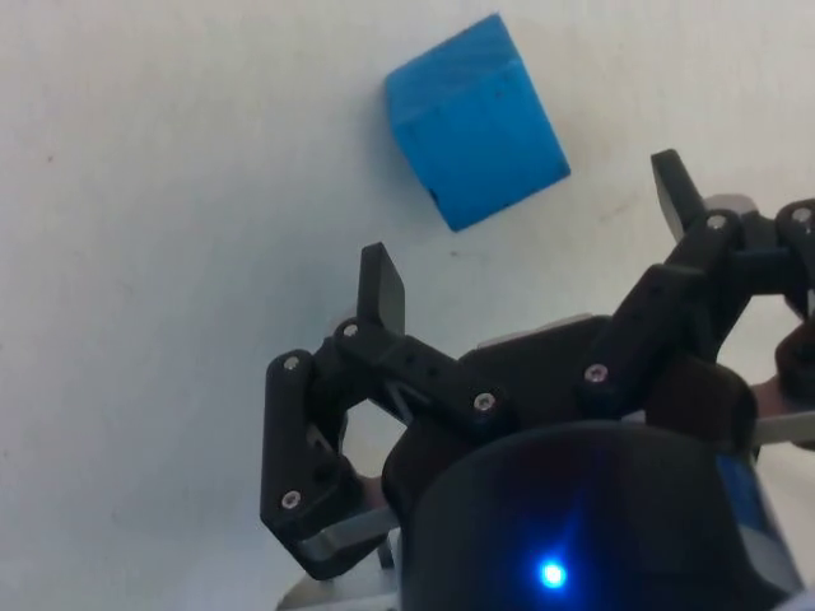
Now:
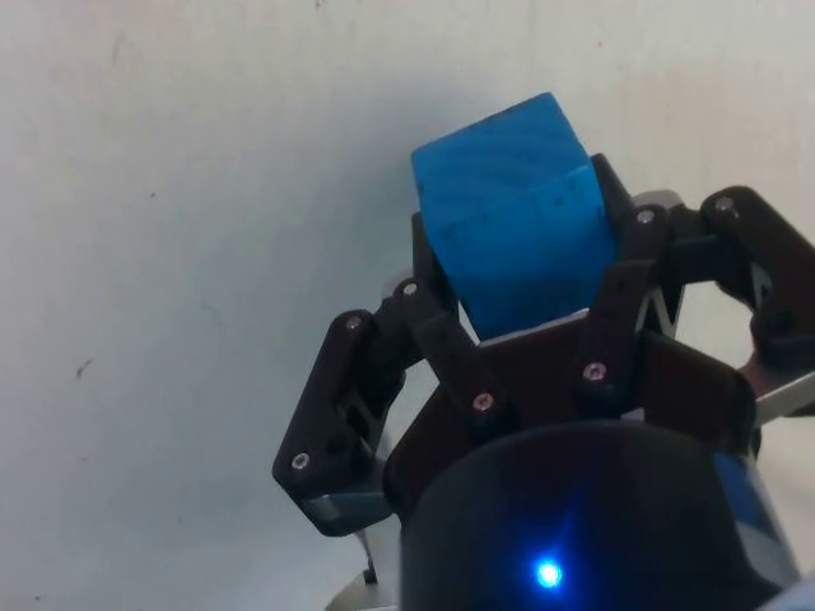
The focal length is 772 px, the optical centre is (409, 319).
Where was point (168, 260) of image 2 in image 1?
[76, 231]
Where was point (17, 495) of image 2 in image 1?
out of view
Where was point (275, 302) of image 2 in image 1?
[200, 275]
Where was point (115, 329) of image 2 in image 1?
[24, 308]
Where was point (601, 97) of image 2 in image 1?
[548, 37]
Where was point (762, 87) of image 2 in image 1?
[727, 23]
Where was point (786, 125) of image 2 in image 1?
[755, 66]
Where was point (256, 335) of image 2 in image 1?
[182, 312]
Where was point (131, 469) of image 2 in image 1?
[59, 460]
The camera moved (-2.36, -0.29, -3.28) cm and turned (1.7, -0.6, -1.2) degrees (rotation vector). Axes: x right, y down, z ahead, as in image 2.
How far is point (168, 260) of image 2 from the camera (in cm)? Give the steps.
Match in image 1: (76, 231)
Lens distortion: small
Without the rotation = (76, 231) rotated by (-1.7, 0.6, 1.2) degrees = (88, 248)
Shift in x = 88 - 168 = -80 px
Pixels from centre = 88 - 409 = -321 px
Depth = (focal length × move right - pixels from centre × move ahead) / shift = (772 × (-2.36) - (-321) × (-3.28)) / (-80) = (-1821.92 - 1052.88) / (-80) = -2874.8 / (-80) = 35.9 cm
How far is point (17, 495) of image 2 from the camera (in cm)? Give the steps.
Match in image 1: out of view, so can't triangulate
Estimated depth ≈ 45.1 cm
